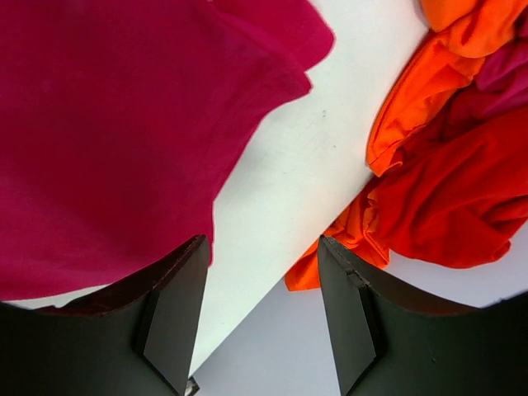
Q1. With respect to the gripper, is the cloth seen at (134, 101) located on the left or on the right?
A1. left

Q2. gripper pushed 30 mm where it points... still short of the cloth seen at (134, 101)? Yes or no?
A2. no

